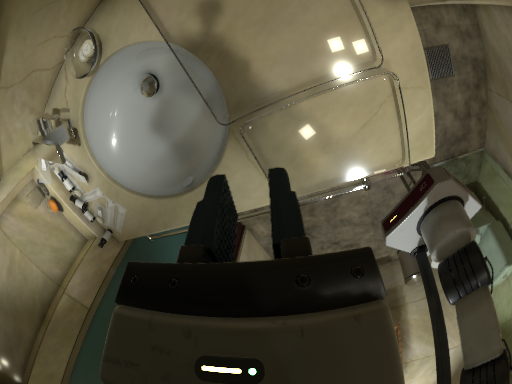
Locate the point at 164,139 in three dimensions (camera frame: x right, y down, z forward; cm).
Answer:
(-25.5, -14.6, 52.6)

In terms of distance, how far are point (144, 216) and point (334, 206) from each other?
1.303m

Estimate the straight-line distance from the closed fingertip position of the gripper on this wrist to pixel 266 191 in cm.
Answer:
30.3

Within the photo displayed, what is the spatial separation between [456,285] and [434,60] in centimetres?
112.4

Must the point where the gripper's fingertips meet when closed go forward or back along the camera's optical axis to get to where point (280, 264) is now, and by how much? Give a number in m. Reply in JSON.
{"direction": "back", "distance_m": 0.067}

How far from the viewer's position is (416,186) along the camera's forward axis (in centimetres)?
53.6

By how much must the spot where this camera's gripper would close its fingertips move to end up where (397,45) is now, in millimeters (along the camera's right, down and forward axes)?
(214, -221, 72)

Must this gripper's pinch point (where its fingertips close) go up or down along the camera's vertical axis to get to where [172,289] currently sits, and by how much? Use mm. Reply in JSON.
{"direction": "down", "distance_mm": 31}

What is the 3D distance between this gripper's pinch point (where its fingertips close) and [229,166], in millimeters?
284

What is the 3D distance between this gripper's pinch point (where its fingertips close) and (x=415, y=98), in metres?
0.331

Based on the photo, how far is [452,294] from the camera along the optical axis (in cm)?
33.2

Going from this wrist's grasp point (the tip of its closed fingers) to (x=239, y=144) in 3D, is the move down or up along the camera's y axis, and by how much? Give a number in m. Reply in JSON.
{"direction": "up", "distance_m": 0.088}

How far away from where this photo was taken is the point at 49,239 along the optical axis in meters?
0.553

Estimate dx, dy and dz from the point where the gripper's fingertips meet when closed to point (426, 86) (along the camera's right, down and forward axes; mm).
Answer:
(283, -175, 96)

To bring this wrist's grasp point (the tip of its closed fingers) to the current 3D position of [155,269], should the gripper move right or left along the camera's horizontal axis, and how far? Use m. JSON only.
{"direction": "left", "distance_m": 0.035}

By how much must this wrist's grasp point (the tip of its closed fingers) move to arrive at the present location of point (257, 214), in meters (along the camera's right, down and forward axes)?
(0.007, 0.057, 0.410)

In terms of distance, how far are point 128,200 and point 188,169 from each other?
226 millimetres

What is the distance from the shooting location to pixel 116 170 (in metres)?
0.530

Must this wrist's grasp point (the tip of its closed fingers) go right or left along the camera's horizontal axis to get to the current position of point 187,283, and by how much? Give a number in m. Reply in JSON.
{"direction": "left", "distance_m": 0.020}

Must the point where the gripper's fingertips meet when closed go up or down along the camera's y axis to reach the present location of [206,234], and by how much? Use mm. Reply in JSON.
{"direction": "down", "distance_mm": 17}
